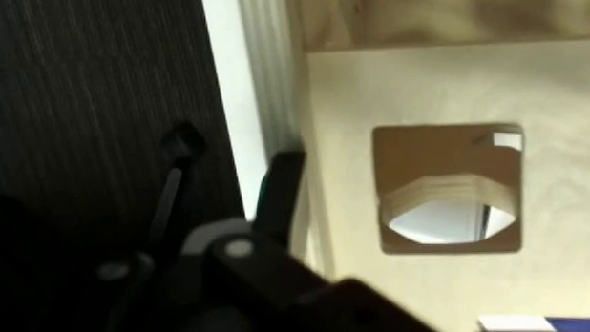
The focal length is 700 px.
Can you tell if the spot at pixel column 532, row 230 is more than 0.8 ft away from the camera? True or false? false
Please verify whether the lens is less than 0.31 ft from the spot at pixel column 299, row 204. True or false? false
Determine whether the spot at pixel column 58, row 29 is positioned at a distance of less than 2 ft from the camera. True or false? false
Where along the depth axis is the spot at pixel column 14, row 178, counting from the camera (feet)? around 4.5 ft
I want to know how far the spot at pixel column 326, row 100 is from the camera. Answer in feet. around 0.5 ft
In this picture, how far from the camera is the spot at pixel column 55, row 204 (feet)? around 4.6 ft
